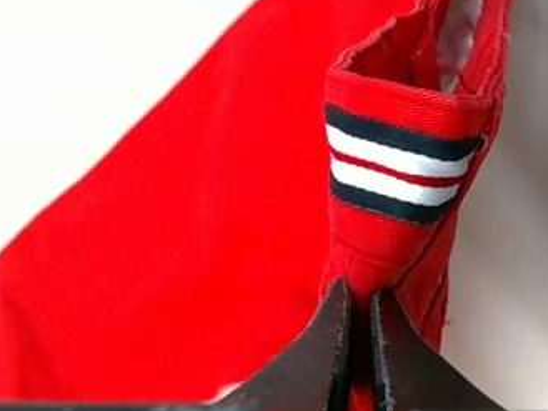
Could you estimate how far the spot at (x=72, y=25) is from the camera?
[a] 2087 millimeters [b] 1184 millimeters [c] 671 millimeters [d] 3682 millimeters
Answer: [c] 671 millimeters
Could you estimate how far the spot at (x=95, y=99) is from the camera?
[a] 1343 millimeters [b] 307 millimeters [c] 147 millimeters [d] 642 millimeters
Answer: [d] 642 millimeters
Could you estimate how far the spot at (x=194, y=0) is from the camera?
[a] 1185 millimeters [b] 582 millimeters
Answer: [b] 582 millimeters
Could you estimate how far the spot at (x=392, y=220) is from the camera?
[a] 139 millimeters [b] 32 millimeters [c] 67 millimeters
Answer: [a] 139 millimeters
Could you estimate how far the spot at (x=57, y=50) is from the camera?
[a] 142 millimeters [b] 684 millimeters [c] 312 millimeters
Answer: [b] 684 millimeters
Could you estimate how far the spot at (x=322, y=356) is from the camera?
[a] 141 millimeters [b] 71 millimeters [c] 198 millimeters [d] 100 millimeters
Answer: [d] 100 millimeters
